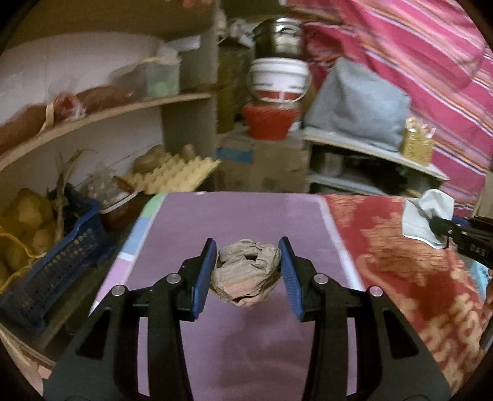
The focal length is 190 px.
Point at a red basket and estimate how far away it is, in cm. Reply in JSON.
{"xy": [271, 120], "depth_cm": 67.7}
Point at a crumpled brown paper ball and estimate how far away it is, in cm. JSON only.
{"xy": [247, 273], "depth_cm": 10.0}
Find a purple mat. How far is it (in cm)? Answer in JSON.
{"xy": [240, 216], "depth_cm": 35.3}
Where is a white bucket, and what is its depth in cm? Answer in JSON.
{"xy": [279, 79], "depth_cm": 75.7}
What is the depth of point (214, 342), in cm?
16.2
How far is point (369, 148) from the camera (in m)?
0.65
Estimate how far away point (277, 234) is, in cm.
31.6
